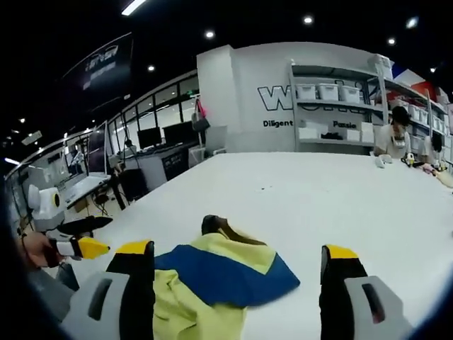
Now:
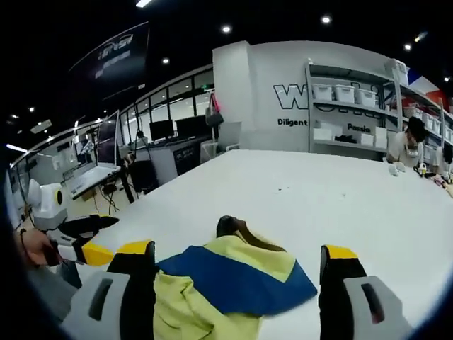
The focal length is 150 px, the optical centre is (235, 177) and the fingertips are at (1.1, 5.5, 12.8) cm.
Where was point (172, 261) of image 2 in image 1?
[161, 259]
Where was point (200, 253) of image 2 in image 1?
[187, 250]
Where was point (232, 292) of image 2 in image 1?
[214, 283]
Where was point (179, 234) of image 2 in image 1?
[168, 235]
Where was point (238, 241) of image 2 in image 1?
[220, 238]
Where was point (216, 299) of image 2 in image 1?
[200, 290]
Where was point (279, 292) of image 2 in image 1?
[260, 284]
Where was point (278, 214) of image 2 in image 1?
[260, 212]
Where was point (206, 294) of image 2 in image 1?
[191, 285]
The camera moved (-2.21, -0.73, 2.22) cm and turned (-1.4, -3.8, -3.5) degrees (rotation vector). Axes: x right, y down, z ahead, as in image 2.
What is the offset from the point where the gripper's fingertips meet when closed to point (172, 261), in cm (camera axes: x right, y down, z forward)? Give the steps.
Match in image 1: (161, 259)
Lens distortion: significant, but it mostly cancels in the depth
Corrected for the turn = (161, 259) rotated by (1.4, 3.8, 3.5) degrees = (169, 248)
Shift in y = 248 − 261 = -13 px
Pixels from centre = 248 − 177 = 71 px
Depth = (focal length × move down − pixels from centre × move ahead) ÷ shift = (150 × (-0.73) − 71 × 2.22) ÷ (-13) = (-109.5 − 157.62) ÷ (-13) = -267.12 ÷ (-13) = 20.5 cm
Right of the camera ≈ -10.4 cm
Down from the camera ≈ 14.0 cm
Offset = (right, down, depth) − fingertips = (-10.4, 14.0, 20.5) − (1.1, 5.5, 12.8) = (-11.5, 8.5, 7.7) cm
Between the fingers? no
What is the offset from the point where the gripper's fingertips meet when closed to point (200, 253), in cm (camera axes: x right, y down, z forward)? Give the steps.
Match in image 1: (187, 250)
Lens distortion: too large to triangulate
Estimated depth ≈ 23.5 cm
Right of the camera ≈ -6.1 cm
Down from the camera ≈ 13.3 cm
Offset = (right, down, depth) − fingertips = (-6.1, 13.3, 23.5) − (1.1, 5.5, 12.8) = (-7.2, 7.8, 10.7) cm
Between the fingers? no
